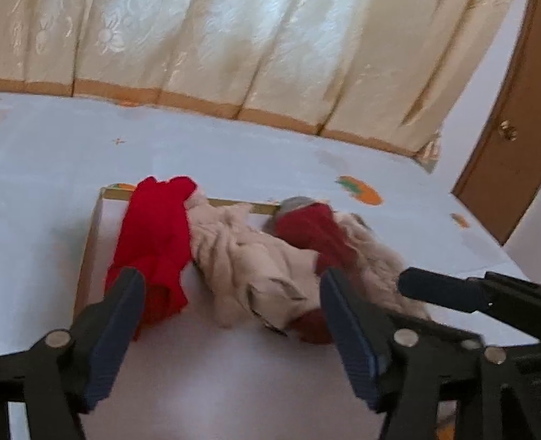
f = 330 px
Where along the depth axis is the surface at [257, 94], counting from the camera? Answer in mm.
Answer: 589 millimetres from the camera.
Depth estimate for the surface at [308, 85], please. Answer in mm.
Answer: About 599 millimetres.
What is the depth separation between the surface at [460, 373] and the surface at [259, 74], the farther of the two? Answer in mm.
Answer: The surface at [259, 74] sits 495 millimetres further back.
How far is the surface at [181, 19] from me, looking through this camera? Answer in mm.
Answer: The camera is 448 millimetres from the surface at [181, 19].
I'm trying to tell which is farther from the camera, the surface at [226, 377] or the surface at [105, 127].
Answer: The surface at [105, 127] is farther.
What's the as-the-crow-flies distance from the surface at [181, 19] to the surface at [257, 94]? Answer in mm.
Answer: Around 204 millimetres, point to point.
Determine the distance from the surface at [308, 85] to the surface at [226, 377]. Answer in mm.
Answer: About 545 millimetres, straight-line.
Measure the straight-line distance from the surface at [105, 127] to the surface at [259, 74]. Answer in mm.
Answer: About 294 millimetres, straight-line.
